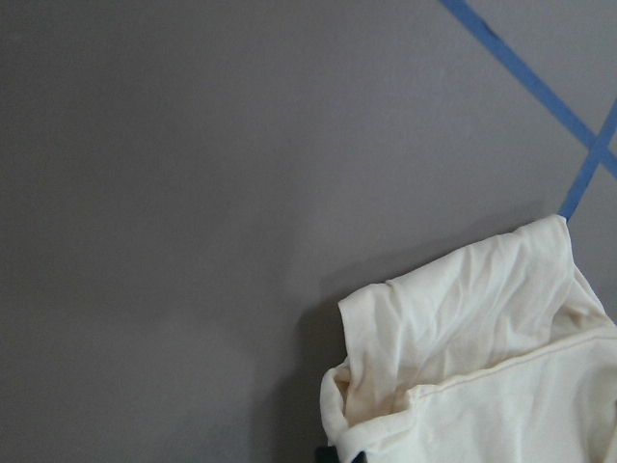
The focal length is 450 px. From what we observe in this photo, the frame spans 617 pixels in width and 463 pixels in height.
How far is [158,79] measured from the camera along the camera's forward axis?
181 millimetres

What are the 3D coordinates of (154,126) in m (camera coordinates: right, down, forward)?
(-0.062, -0.043, 0.181)

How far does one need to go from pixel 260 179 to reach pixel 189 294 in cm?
5.8

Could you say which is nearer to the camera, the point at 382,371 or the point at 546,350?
the point at 382,371

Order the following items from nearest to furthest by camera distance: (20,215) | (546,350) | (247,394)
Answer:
(20,215) < (247,394) < (546,350)

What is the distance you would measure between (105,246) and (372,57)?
0.473 feet

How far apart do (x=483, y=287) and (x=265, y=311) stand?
0.350 ft

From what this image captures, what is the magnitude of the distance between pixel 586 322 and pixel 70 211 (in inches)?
10.41

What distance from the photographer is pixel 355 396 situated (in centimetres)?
19.8

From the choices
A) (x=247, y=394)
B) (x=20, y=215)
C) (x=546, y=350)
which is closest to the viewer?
(x=20, y=215)

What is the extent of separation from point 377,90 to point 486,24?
7.2 centimetres

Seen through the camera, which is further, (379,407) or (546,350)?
(546,350)

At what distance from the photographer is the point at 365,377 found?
7.87 inches

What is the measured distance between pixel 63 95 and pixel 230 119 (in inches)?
2.52

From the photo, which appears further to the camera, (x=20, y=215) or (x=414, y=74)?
(x=414, y=74)

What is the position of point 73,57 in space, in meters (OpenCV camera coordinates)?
(-0.090, -0.068, 0.171)

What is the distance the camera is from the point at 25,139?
16.7 centimetres

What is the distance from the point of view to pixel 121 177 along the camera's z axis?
0.178m

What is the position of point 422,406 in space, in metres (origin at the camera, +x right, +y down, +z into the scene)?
(0.053, 0.081, 0.211)

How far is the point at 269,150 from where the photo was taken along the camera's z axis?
0.645 feet

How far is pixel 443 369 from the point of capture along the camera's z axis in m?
0.219

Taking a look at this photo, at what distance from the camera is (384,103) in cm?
21.3

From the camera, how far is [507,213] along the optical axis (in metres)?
0.239
